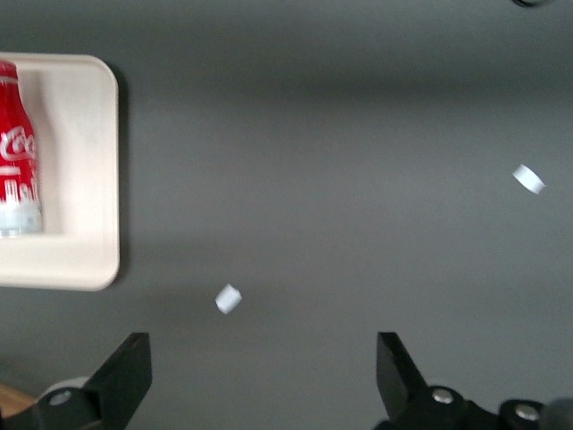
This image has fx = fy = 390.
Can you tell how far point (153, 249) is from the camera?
0.462 m
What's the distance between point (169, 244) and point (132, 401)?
0.348 m
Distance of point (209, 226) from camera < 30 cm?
no
